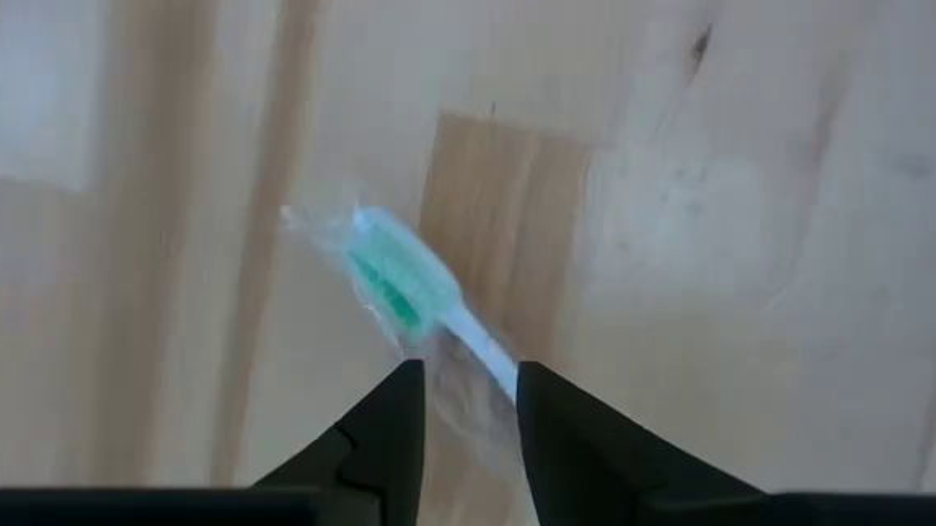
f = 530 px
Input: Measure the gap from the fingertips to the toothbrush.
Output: 1.2 inches.
